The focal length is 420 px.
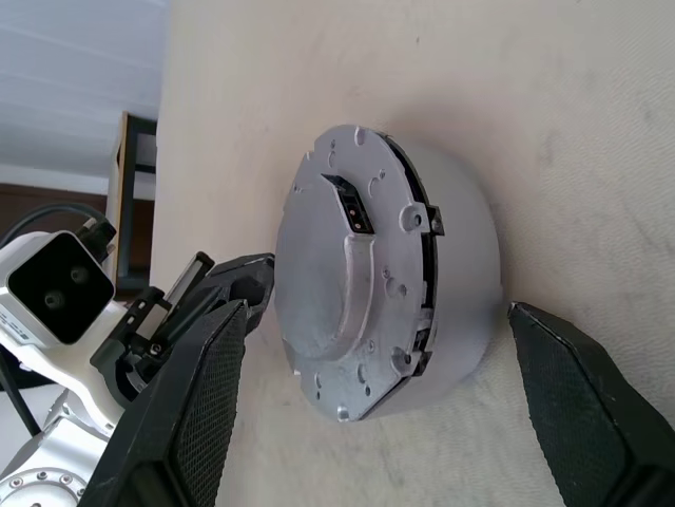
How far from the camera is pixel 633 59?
0.09 m

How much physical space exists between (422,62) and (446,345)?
0.10 meters

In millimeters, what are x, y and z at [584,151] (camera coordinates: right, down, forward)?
(56, -22, 94)

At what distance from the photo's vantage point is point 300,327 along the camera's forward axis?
131 mm

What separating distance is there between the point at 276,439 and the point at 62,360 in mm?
107

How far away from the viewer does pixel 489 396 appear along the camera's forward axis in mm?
109

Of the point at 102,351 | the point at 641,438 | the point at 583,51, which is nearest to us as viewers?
the point at 641,438

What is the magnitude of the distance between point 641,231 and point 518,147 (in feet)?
0.12

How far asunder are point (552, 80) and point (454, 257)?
0.05 m

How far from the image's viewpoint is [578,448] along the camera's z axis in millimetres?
71

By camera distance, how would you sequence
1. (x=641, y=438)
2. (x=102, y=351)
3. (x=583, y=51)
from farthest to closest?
(x=102, y=351)
(x=583, y=51)
(x=641, y=438)

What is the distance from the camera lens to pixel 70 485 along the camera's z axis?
0.738ft

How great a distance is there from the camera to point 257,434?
9.30 inches

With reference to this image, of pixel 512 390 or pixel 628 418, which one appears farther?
pixel 512 390

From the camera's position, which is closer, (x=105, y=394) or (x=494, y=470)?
(x=494, y=470)

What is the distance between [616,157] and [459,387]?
70mm

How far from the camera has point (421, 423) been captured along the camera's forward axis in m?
0.13

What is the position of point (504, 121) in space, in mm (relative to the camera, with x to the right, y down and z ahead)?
(45, -34, 111)

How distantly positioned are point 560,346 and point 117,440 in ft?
0.25

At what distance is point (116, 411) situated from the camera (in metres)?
0.18

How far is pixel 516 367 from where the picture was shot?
104 millimetres

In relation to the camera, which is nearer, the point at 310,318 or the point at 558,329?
the point at 558,329

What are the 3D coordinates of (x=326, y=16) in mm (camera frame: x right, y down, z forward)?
(-5, -111, 198)
